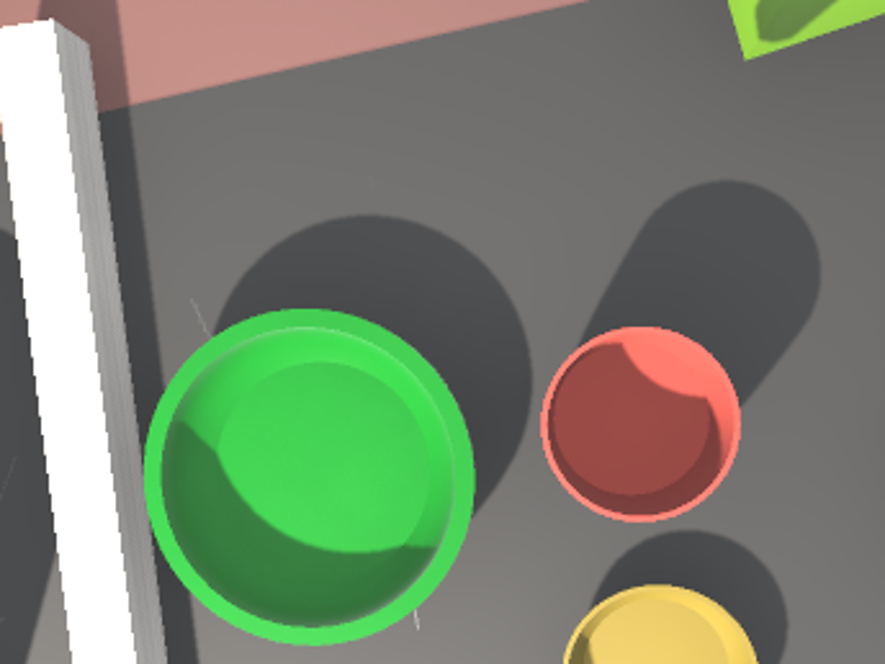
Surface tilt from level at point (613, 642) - 0°
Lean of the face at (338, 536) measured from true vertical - 90°
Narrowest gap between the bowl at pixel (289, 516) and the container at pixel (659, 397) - 0.018 metres
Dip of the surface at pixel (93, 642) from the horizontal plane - 0°
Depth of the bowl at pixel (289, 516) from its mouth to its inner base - 0.017 metres
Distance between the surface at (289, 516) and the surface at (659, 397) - 0.105 metres
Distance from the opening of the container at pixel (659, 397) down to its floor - 0.026 metres
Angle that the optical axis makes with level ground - 83°
